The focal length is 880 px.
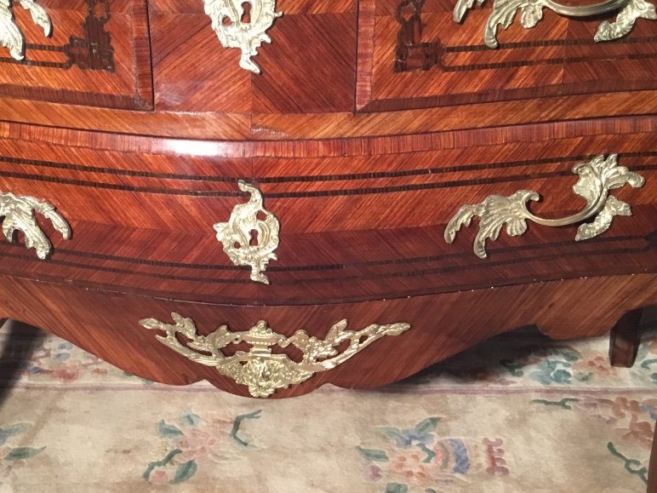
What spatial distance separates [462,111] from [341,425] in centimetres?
73

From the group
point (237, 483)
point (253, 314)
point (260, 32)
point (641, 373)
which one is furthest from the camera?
point (641, 373)

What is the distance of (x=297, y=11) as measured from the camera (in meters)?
0.75

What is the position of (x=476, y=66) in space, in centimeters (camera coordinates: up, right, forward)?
(16, 13, 80)

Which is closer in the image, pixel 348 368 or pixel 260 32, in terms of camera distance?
pixel 260 32

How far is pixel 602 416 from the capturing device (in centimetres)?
144

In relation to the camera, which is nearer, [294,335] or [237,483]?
[294,335]

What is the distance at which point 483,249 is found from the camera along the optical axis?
896mm

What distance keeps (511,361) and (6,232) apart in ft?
3.18

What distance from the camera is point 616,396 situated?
149 cm

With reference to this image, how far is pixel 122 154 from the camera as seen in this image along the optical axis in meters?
0.82

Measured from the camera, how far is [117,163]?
2.70 ft

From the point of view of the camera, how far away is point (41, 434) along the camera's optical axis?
137cm

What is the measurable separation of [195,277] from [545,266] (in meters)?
0.36

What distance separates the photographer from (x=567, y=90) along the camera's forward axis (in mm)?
834

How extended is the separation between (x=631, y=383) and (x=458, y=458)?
0.37 m

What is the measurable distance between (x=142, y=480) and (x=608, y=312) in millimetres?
715

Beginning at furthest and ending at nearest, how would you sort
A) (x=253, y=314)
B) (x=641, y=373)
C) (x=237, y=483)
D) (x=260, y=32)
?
(x=641, y=373)
(x=237, y=483)
(x=253, y=314)
(x=260, y=32)

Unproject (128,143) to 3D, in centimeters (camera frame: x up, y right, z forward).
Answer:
(10, -19, 81)

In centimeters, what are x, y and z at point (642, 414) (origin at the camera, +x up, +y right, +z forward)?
(-27, 51, 145)

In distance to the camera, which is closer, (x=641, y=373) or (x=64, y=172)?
(x=64, y=172)

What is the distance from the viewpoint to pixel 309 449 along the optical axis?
1.36 m

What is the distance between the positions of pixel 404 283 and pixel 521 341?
78 centimetres
